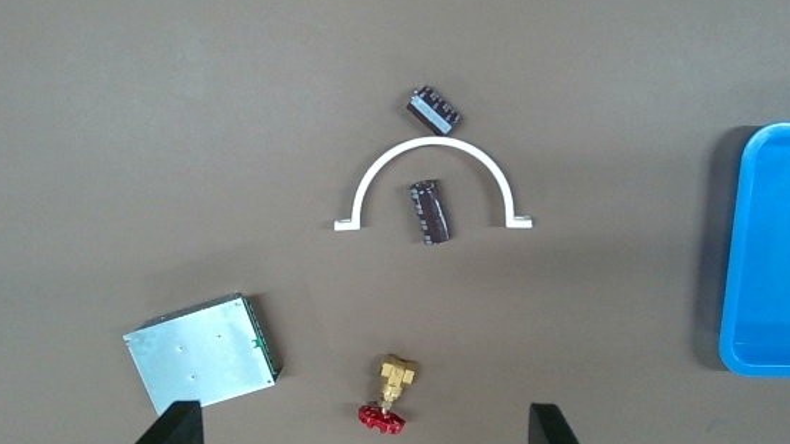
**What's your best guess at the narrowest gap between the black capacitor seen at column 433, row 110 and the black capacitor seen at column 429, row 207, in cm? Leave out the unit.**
4.7

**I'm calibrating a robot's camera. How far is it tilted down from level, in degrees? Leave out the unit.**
81

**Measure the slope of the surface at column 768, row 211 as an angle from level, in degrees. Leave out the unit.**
1

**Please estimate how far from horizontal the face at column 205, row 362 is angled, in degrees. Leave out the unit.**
1

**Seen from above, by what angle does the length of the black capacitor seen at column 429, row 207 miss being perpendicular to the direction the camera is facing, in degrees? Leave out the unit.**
74

